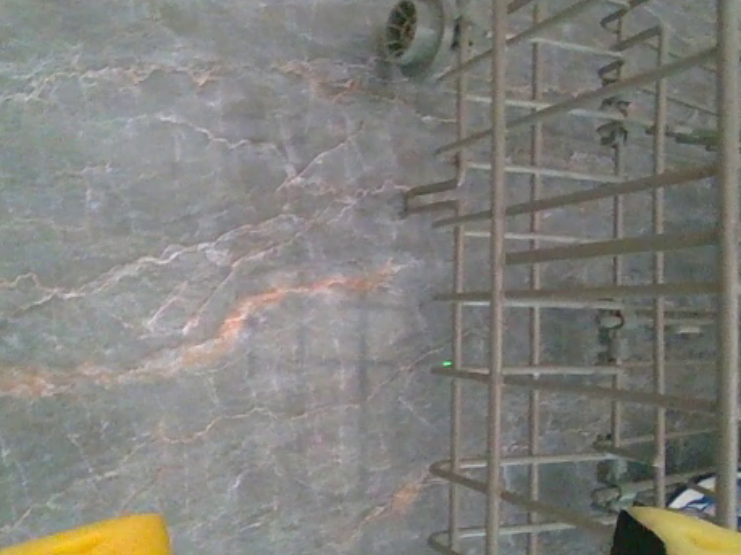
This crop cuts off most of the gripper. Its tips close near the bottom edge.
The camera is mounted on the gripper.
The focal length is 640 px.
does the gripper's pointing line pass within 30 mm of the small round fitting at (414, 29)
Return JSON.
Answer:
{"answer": false}
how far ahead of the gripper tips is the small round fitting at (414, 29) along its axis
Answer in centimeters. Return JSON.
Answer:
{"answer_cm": 21.9}
